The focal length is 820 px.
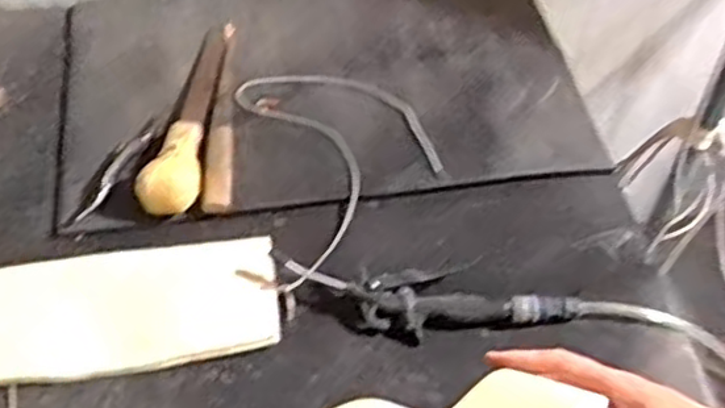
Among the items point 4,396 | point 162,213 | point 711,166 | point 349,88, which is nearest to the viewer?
point 4,396

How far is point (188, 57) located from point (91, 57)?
0.423 feet

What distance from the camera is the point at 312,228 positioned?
3.046ft

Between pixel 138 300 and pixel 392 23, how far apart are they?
0.512 m

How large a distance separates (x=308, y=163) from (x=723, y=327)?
3.704 ft

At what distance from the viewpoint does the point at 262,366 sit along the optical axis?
829 millimetres

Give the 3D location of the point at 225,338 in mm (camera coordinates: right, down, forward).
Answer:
(-143, 141, 845)

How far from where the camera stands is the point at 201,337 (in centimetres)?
84.7

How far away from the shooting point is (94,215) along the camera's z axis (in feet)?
3.053

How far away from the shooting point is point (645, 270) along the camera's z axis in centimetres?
91.0

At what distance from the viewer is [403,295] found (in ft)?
2.777

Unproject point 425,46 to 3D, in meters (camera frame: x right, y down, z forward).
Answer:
(0.081, -0.203, 1.059)

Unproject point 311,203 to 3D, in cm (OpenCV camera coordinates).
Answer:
(-6.0, -0.1, 94.6)

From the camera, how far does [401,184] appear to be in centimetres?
95.5

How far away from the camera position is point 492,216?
947 mm

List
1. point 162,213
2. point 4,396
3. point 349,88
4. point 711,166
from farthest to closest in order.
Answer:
1. point 711,166
2. point 349,88
3. point 162,213
4. point 4,396

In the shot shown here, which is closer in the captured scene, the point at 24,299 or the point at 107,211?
the point at 24,299

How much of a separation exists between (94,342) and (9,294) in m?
0.105

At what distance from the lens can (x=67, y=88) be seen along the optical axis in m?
1.053

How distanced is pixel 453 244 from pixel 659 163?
65.0cm

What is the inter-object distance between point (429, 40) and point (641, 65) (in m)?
0.644

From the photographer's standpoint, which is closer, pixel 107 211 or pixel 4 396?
pixel 4 396

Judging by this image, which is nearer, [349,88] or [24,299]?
[24,299]
